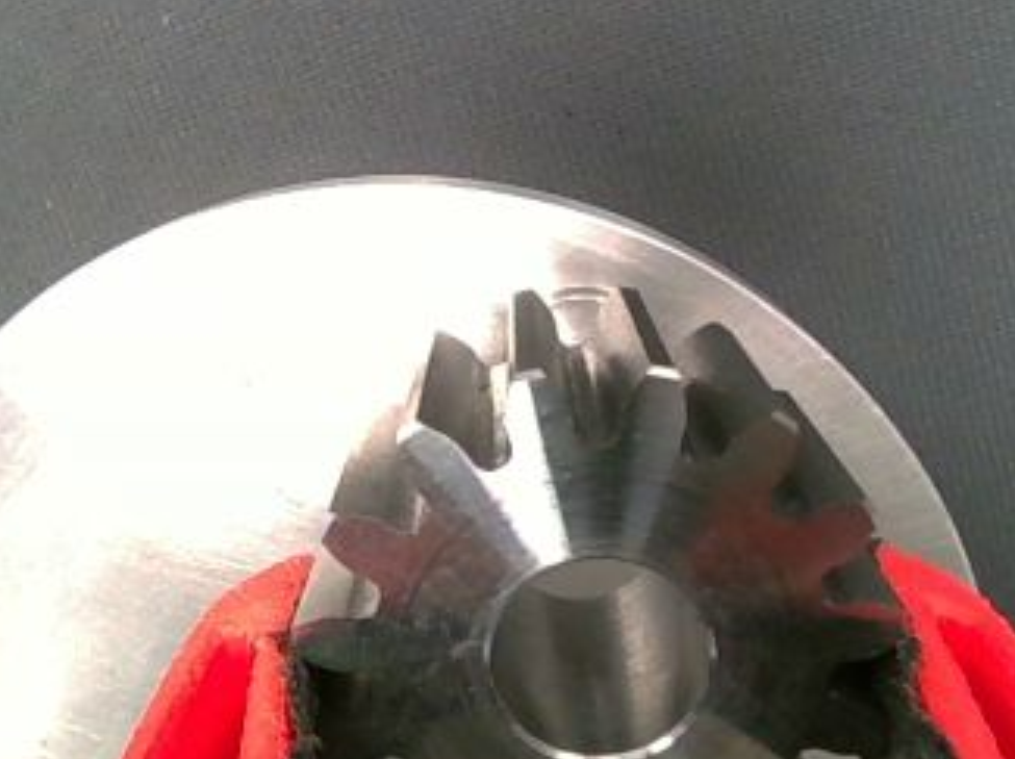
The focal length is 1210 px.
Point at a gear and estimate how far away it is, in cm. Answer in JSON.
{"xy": [607, 535], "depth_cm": 7.8}
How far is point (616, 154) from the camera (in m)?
0.130
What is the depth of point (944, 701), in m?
0.076
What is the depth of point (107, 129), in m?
0.132
